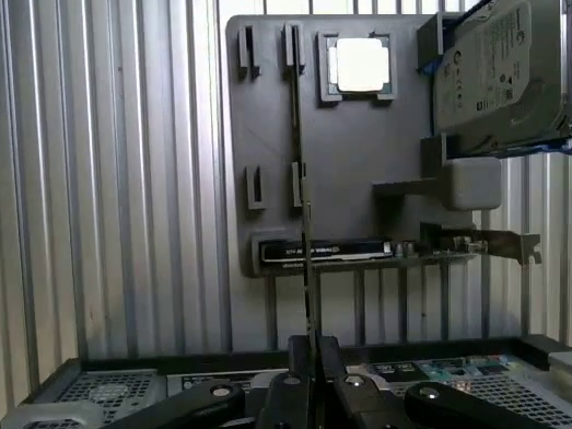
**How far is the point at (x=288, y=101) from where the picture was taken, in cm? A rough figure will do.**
36 centimetres

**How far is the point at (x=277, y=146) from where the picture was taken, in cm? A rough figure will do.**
36 centimetres

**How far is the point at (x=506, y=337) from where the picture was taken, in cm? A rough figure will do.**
39 centimetres

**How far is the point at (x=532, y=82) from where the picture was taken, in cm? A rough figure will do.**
26 centimetres

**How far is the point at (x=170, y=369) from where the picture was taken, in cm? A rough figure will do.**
35 centimetres

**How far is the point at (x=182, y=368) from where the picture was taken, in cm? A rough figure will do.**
35 centimetres

